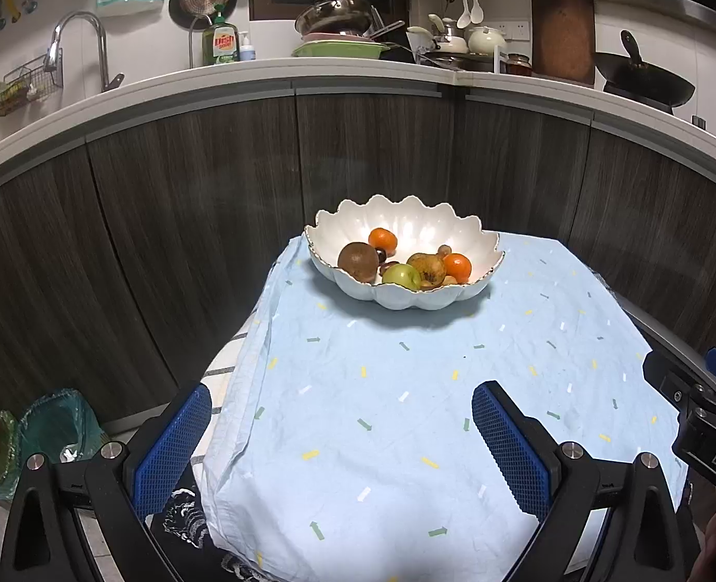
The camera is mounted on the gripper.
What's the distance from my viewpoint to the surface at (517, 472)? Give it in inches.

3 in

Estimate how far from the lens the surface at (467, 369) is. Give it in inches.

13 in

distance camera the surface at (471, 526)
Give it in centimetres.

18 cm

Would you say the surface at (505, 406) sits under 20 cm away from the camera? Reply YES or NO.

YES

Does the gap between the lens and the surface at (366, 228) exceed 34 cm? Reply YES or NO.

YES

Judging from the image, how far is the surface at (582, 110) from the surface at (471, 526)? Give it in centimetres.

69 cm

